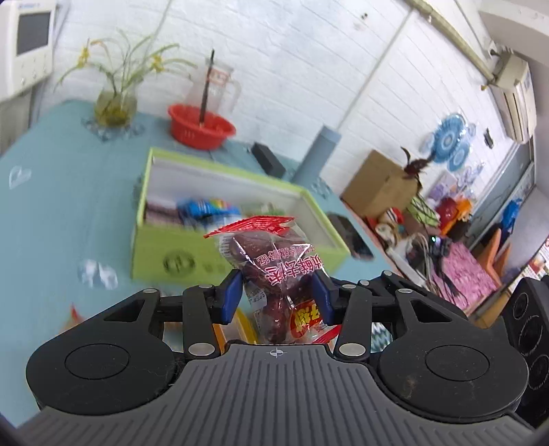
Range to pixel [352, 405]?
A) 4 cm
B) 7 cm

A

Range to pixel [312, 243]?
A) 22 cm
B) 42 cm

B

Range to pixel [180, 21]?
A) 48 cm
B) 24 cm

A

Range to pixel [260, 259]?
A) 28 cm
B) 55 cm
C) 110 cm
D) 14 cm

D

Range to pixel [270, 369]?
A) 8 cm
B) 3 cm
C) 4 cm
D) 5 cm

D

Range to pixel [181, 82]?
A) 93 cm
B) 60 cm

B

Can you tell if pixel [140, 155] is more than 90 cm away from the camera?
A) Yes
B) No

B

